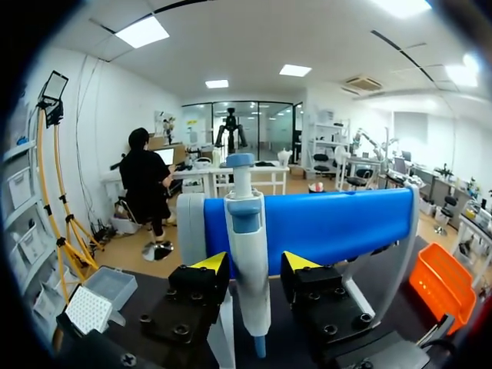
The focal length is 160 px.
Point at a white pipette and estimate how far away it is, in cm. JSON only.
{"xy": [247, 254], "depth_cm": 9.3}
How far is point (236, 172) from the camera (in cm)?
9.8
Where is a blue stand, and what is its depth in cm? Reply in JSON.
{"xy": [331, 222], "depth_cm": 13.0}
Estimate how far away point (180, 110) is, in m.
4.707
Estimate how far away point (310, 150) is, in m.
4.350
